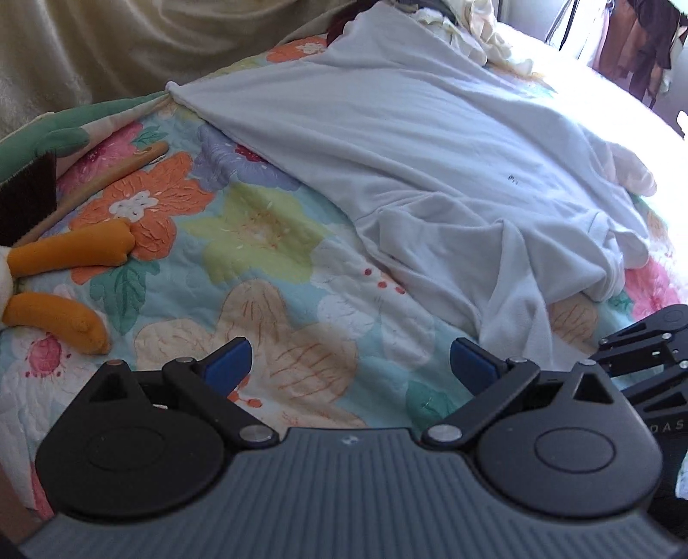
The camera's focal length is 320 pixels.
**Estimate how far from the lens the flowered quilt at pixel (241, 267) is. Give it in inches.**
9.9

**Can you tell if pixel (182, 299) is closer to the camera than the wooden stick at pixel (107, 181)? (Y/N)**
Y

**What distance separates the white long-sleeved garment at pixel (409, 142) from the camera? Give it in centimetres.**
36.6

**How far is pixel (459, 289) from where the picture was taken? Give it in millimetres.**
253

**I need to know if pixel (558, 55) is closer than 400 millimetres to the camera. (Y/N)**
N

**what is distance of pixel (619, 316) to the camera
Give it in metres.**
0.233

